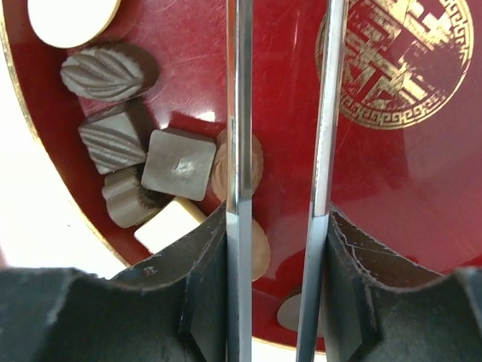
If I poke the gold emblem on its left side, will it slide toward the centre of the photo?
No.
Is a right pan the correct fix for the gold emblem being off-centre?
Yes.
